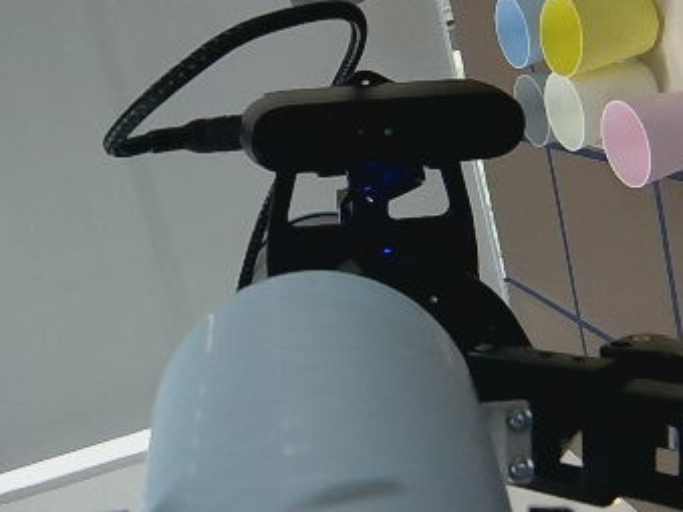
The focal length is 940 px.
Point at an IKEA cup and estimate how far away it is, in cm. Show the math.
Position in the image: (589, 31)
Opposite edges: (538, 34), (657, 34)
Apparent span = 657 - 538 = 119 px
Physical span: about 10.3 cm
Depth = focal length * physical span / apparent span = 940 * 10.3 / 119 = 81.4 cm
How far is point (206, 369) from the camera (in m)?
0.164
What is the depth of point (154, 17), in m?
2.353
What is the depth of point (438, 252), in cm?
28.3
